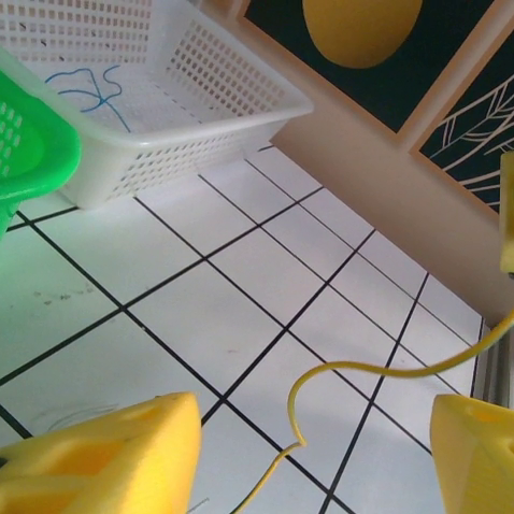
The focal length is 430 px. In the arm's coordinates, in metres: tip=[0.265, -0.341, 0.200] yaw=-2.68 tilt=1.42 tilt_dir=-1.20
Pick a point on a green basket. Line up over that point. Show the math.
Green basket: pixel (22, 147)
Going straight down, the gripper lands: below the picture
Gap right in the picture ≈ -0.153 m
Gap up in the picture ≈ 0.208 m
Picture right, in the arm's axes = (cos(yaw), sin(yaw)) = (cos(-2.68), sin(-2.68)) = (-0.895, -0.445)
Picture up, in the arm's axes = (-sin(yaw), cos(yaw)) = (0.445, -0.895)
Move = gap right × picture right + gap up × picture up = -0.153 × (-0.895, -0.445) + 0.208 × (0.445, -0.895) = (0.229, -0.118) m
Target = tip + move = (0.265, -0.341) + (0.229, -0.118) = (0.494, -0.459) m
Distance to move = √(0.229² + (-0.118)²) = 0.258 m
Lined up before the move (within 0.02 m)? 0.258 ≥ 0.02, so no
